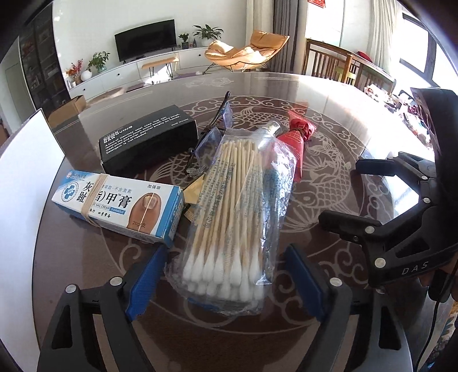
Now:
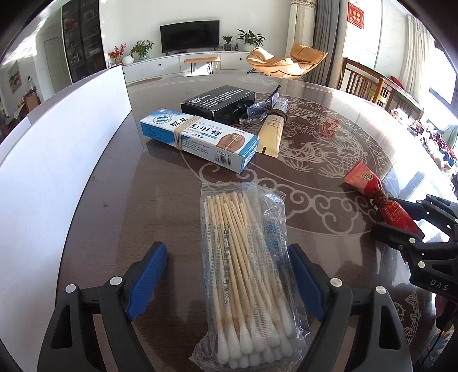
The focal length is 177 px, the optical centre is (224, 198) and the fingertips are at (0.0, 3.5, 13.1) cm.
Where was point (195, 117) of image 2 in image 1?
[101, 177]
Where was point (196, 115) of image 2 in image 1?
[103, 172]
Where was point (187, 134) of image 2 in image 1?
[94, 215]
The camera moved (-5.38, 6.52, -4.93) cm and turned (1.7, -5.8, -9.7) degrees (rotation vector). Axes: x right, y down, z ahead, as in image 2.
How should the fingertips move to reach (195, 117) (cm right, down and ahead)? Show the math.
In image 1: (101, 177)
Lens distortion: too large to triangulate
Depth ≈ 18.9 cm
Right of the camera ≈ -3.4 cm
Down from the camera ≈ -9.5 cm
From the fingertips = (right, down, depth) - fingertips = (-3.4, -9.5, 18.9) - (0.0, 3.5, 13.1) = (-3.4, -13.0, 5.8) cm
Between the fingers? no
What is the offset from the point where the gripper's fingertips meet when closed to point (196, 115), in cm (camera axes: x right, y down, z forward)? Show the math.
In image 1: (103, 172)
Lens distortion: too large to triangulate
Depth ≈ 19.2 cm
Right of the camera ≈ -3.4 cm
Down from the camera ≈ -9.9 cm
From the fingertips = (right, down, depth) - fingertips = (-3.4, -9.9, 19.2) - (0.0, 3.5, 13.1) = (-3.4, -13.4, 6.1) cm
Between the fingers? no
